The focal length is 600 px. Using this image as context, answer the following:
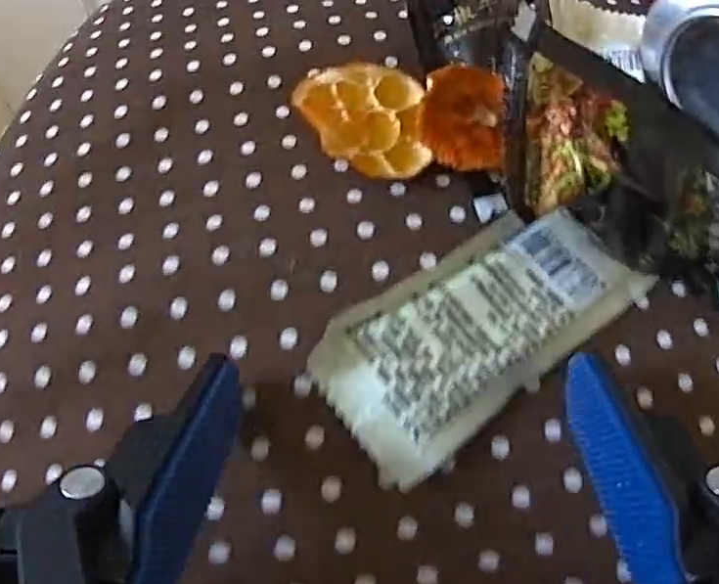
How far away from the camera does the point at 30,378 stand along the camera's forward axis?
128 mm

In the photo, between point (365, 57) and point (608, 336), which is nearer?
point (608, 336)

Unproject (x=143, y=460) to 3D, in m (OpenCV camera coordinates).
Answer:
(-0.032, 0.026, 0.084)

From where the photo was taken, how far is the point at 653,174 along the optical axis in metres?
0.130

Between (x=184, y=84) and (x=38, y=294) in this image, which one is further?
(x=184, y=84)

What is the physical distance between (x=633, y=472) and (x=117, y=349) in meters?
0.110

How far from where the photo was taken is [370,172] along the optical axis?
0.495ft

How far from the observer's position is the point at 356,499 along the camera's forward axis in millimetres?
115

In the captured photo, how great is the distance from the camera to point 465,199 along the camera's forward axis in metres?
0.151

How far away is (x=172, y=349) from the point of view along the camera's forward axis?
13.2cm

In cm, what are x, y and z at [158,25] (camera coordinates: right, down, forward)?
(-7.4, -9.3, 19.2)

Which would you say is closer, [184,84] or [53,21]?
[184,84]

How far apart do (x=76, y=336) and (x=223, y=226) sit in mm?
46

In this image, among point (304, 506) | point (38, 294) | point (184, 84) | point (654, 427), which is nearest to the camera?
point (654, 427)

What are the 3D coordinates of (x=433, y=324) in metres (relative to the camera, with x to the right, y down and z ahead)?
(0.016, 0.007, 0.131)

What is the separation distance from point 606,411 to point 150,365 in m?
0.095

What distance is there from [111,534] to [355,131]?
115 mm

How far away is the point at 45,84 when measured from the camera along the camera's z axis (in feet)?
0.594

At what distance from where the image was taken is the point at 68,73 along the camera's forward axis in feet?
0.598

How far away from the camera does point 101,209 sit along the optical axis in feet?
0.499

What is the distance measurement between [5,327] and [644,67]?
0.182 m

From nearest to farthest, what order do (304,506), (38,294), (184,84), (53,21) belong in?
(304,506)
(38,294)
(184,84)
(53,21)

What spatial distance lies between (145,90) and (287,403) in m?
0.111
